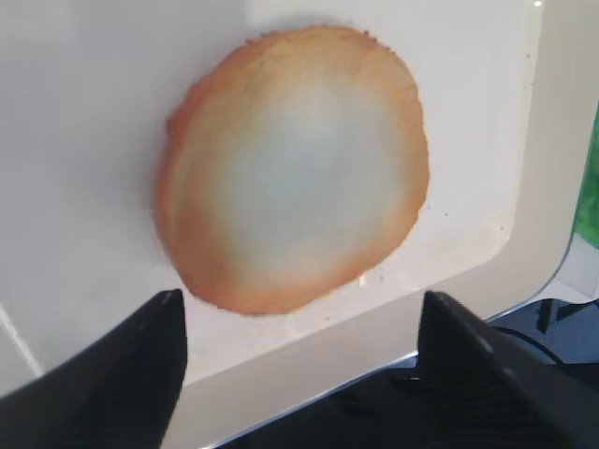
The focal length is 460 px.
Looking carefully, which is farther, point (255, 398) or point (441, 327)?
point (255, 398)

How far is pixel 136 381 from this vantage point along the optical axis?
89 mm

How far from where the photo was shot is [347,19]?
145 millimetres

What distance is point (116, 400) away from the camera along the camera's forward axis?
81 millimetres

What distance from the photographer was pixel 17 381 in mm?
152

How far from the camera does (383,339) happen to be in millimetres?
203

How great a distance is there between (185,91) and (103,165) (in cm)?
3.2

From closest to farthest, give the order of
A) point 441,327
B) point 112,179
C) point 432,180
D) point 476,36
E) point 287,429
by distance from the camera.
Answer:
point 441,327
point 112,179
point 476,36
point 432,180
point 287,429

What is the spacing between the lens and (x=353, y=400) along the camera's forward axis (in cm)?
47.1

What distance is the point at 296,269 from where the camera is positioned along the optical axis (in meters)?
0.157

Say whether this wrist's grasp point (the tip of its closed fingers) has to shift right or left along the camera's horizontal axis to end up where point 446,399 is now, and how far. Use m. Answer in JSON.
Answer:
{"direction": "right", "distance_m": 0.032}

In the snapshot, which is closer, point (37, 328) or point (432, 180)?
point (37, 328)

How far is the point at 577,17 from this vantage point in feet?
0.553

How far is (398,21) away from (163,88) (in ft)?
0.260

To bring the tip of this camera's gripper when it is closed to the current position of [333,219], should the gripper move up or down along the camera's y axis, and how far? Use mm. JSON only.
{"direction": "up", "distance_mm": 23}

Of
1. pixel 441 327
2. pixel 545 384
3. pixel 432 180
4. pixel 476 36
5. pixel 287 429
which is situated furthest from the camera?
pixel 287 429

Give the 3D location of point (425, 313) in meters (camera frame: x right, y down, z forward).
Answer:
(0.032, 0.028, 0.116)

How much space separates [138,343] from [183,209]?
0.049 meters

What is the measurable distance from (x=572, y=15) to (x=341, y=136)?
0.102m

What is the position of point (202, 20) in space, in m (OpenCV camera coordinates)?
(-0.027, -0.051, 0.128)

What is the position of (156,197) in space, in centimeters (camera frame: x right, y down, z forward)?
(-4.4, -0.2, 13.9)

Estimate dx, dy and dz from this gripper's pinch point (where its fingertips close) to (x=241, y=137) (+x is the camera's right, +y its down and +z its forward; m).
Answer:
(-0.018, -0.047, 0.010)

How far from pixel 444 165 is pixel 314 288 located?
0.075m

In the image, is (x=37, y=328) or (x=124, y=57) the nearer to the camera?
(x=124, y=57)

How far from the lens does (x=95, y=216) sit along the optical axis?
0.140 metres

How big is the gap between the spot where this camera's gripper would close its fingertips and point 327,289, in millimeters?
49

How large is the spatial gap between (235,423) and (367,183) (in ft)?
0.341
